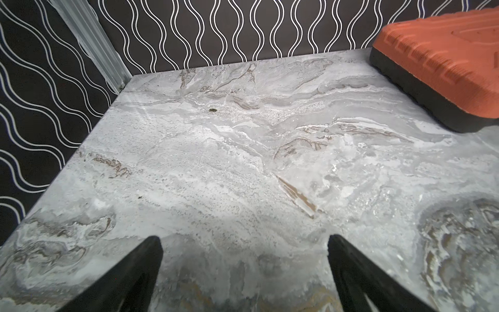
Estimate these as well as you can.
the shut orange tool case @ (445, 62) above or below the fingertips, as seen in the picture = Above
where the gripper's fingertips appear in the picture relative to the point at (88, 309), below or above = Above
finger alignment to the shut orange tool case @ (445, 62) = Right: 225 mm, then up: 80 mm
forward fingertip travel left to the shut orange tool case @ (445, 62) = 152 mm
